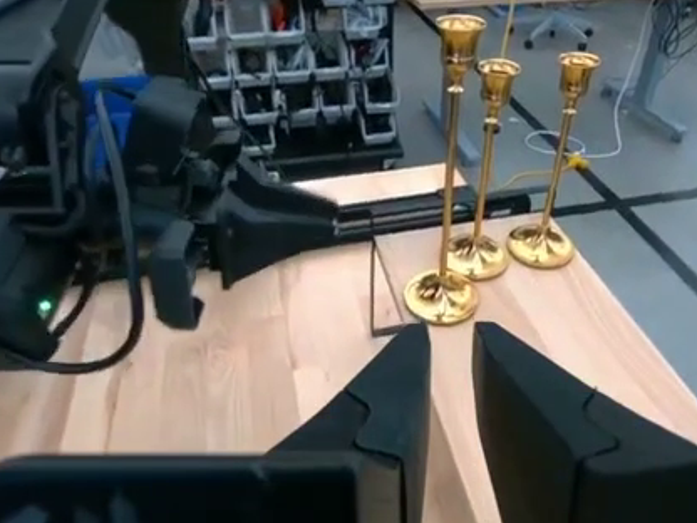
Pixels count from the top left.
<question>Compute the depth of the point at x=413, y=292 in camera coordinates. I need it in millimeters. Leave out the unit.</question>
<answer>501</answer>
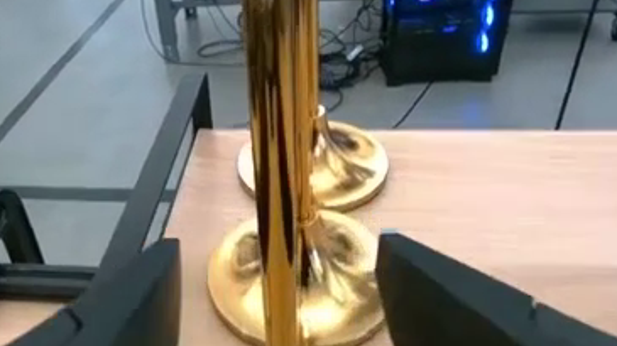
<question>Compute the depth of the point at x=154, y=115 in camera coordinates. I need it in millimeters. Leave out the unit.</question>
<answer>2270</answer>
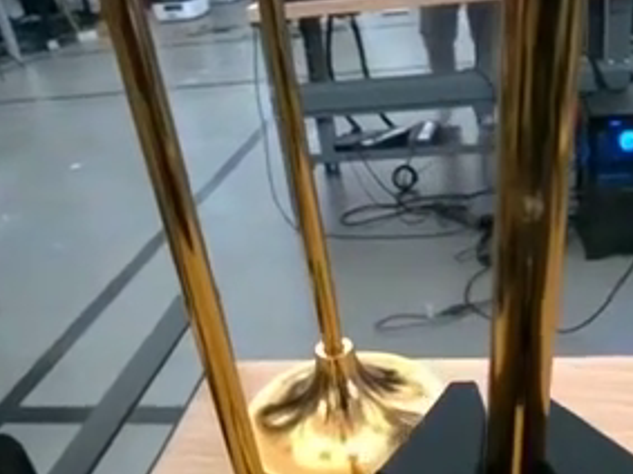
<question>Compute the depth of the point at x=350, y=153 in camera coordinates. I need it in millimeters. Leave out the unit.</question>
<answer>2881</answer>
